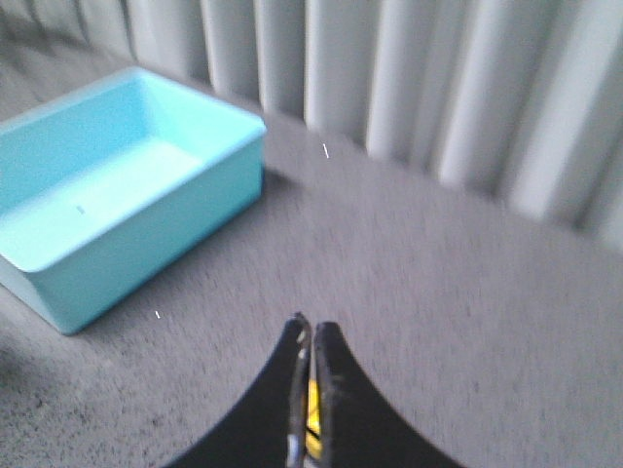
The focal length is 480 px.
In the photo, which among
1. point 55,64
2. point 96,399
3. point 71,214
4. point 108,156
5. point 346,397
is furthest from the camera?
point 55,64

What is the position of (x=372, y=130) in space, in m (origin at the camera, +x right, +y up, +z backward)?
(0.083, 0.137, -0.698)

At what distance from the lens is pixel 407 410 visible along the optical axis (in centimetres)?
42.3

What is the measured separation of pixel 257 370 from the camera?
0.448m

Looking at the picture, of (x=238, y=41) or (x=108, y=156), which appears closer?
(x=108, y=156)

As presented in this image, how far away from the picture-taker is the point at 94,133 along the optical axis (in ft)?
2.137

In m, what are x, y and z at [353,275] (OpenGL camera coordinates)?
(0.044, -0.059, -0.546)

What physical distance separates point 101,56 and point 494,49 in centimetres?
78.5

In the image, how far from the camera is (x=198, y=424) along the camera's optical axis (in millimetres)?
406

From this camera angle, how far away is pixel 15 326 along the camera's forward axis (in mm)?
476

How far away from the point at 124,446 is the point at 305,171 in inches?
16.84

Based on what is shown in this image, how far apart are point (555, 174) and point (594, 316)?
0.177 meters

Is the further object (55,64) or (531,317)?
(55,64)

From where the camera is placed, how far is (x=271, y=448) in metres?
0.065

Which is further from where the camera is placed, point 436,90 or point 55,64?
point 55,64

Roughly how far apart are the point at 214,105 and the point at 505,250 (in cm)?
40.6

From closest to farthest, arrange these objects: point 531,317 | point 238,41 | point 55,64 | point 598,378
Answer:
point 598,378
point 531,317
point 238,41
point 55,64

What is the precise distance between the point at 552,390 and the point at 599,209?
270 mm

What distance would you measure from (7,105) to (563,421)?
0.916 metres

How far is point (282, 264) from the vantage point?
1.821 feet

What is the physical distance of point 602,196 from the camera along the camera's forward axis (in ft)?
1.948

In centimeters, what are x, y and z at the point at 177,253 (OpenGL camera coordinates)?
(-15.9, -3.5, -55.0)

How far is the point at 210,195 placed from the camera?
1.814 feet
